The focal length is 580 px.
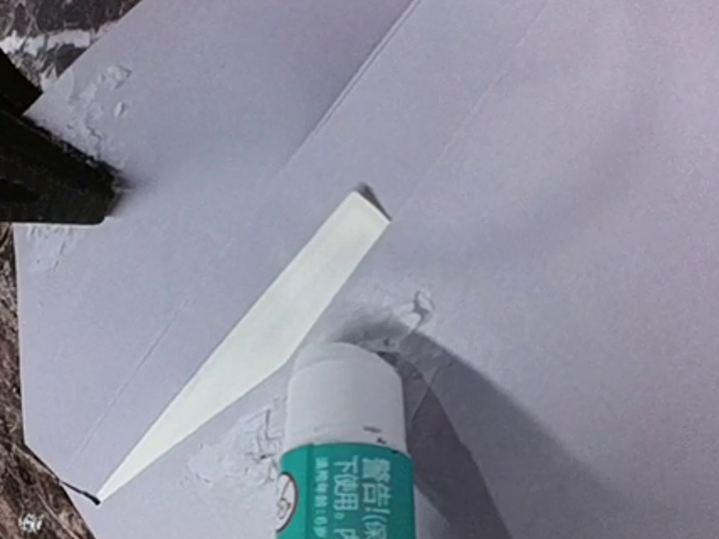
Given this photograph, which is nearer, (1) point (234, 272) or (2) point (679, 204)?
(2) point (679, 204)

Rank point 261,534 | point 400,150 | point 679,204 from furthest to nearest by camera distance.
point 261,534 → point 400,150 → point 679,204

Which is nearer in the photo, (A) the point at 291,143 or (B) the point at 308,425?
(B) the point at 308,425

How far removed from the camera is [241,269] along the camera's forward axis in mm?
121

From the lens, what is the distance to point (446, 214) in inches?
3.96

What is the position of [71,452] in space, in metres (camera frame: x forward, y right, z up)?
(0.163, -0.093, -0.058)

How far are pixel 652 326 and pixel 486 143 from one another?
0.042 m

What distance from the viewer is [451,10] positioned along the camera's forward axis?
0.310ft

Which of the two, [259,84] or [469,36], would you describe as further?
[259,84]

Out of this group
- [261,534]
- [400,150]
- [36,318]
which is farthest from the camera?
[36,318]

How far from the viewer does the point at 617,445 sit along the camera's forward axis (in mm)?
91

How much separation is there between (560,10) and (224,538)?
0.467 feet

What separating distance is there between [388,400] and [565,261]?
0.123 feet

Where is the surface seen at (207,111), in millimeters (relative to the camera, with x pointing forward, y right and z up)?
(122, -33, 35)

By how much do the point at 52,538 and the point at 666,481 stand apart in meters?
0.209

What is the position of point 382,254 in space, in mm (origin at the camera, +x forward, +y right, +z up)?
(107, 4, 3)

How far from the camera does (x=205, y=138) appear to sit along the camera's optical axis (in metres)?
0.122

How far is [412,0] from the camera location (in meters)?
0.099

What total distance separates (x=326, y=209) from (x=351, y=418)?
0.138 ft

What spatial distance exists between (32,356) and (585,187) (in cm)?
16.7

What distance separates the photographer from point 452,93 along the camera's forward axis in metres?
0.097

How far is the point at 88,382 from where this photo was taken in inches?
5.76

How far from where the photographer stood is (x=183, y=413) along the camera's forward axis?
13.6cm
